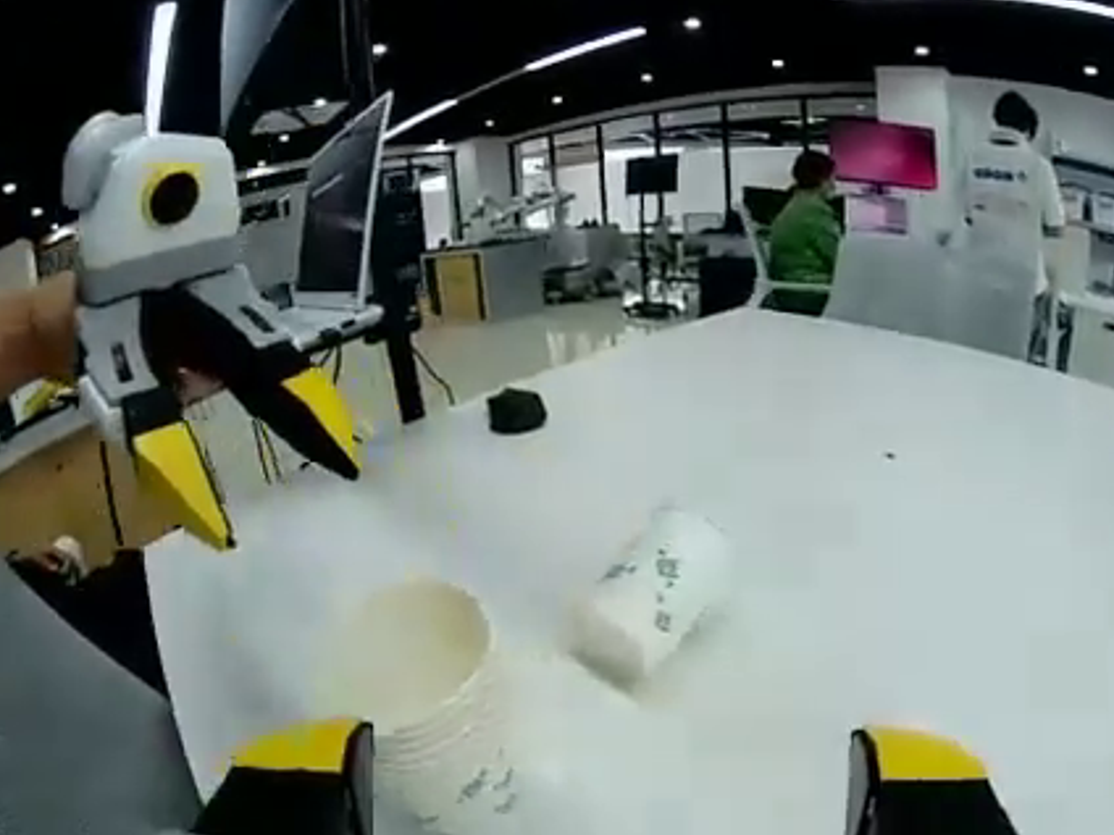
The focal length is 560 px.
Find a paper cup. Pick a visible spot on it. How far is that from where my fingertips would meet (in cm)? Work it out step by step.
Where the fingertips would meet: at (652, 691), depth: about 12.8 cm
Paper cup: at (647, 602), depth: about 27.2 cm
Forward = object depth - fingertip depth = 27.2 - 12.8 = 14.4 cm
Right of the fingertips: about 0.9 cm
Down from the fingertips: about 1.3 cm
Straight-line distance = sqrt(forward^2 + right^2 + down^2) = sqrt(14.4^2 + 0.9^2 + 1.3^2) = 14.5 cm
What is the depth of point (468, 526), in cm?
44.5
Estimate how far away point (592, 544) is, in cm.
41.4
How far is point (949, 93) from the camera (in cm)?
315.8
